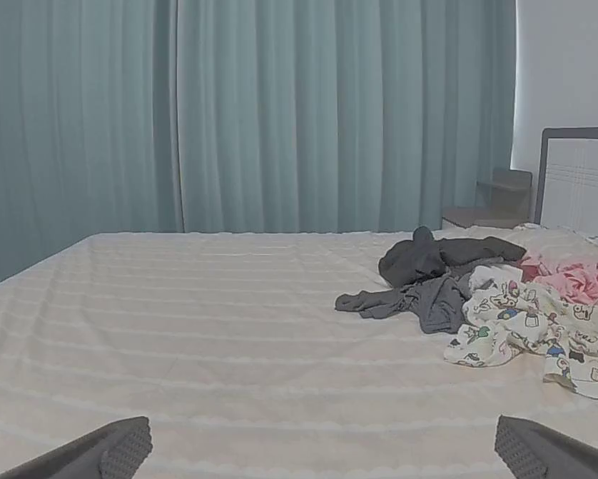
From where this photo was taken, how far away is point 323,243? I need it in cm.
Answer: 131.8 centimeters.
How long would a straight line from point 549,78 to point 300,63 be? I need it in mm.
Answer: 1141 millimeters.
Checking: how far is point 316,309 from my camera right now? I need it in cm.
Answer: 79.9 centimeters.
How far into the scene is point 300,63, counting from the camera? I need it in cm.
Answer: 161.6 centimeters.
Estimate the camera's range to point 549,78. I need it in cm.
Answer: 134.0 centimeters.
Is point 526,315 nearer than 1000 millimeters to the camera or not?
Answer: Yep.
